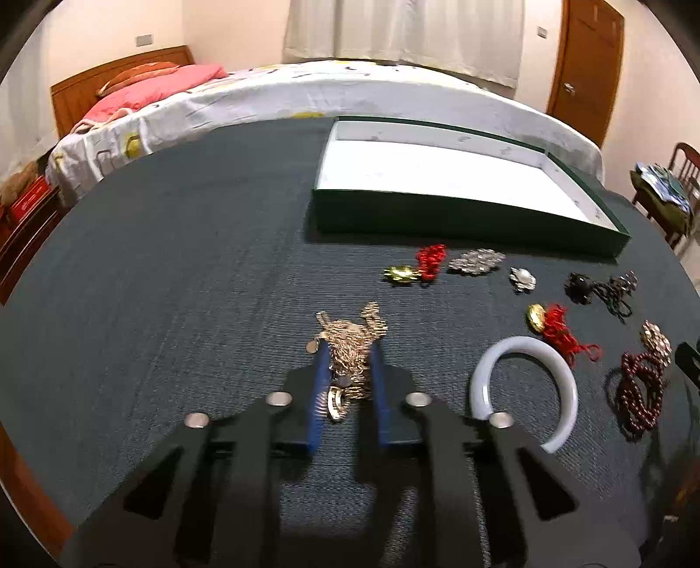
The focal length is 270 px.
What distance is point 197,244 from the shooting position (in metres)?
0.182

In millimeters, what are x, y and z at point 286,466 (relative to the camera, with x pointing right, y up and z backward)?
(-27, -77, -92)

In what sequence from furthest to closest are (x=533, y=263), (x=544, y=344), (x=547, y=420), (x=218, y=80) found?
(x=218, y=80) > (x=533, y=263) > (x=544, y=344) > (x=547, y=420)

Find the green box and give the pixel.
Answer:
(460, 219)

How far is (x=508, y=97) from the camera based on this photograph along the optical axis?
1.433 metres

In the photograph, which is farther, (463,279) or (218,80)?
(218,80)

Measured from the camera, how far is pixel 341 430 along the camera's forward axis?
104 mm

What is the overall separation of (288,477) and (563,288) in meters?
0.218

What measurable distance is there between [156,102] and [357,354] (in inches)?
44.28

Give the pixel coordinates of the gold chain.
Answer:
(350, 350)

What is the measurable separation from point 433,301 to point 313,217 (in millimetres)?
110

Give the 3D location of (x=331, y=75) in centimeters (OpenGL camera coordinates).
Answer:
(-4.8, 52.9, -54.0)

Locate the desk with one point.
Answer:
(175, 284)

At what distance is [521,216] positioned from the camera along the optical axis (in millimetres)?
168

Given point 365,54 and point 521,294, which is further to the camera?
point 365,54

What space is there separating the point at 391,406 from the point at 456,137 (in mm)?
358

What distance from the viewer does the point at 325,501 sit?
83 millimetres

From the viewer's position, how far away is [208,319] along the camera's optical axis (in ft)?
0.458

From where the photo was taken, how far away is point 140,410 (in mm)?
98

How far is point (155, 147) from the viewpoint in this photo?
53.8cm
